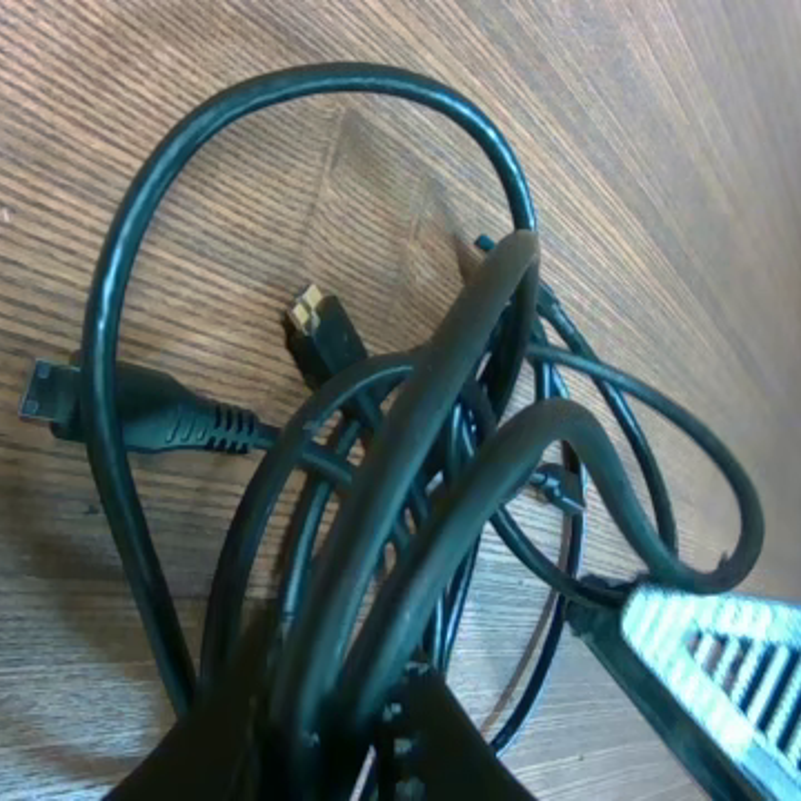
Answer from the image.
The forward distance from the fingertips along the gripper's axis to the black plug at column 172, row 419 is 0.053 meters.
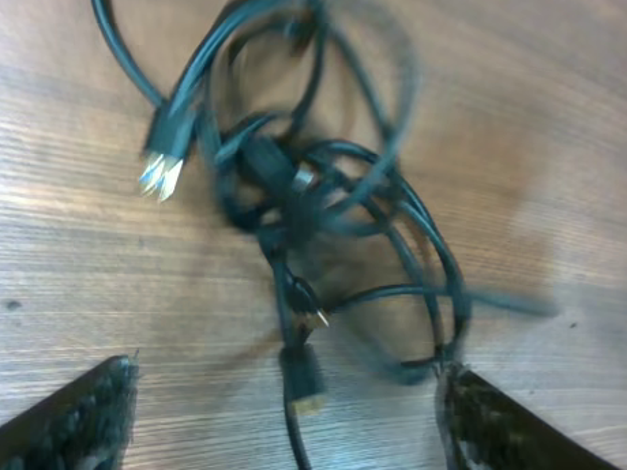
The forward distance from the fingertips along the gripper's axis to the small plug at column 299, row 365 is 0.106 meters.
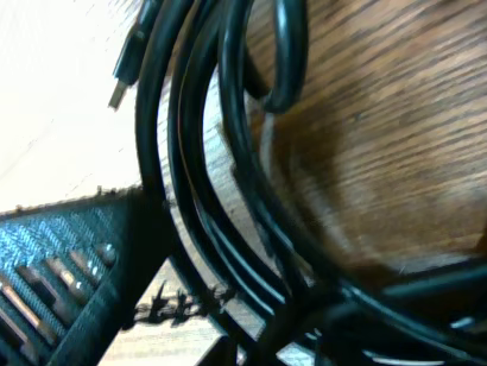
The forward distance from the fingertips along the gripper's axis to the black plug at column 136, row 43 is 0.064 meters.
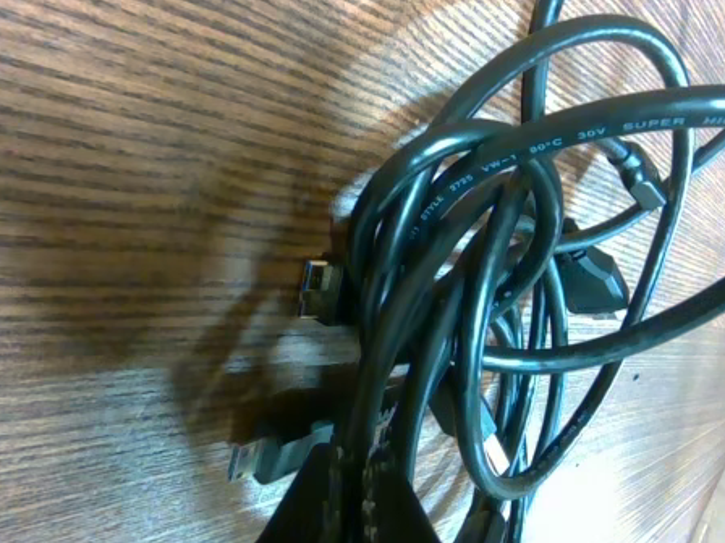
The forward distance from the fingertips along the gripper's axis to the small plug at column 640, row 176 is 0.089 meters.
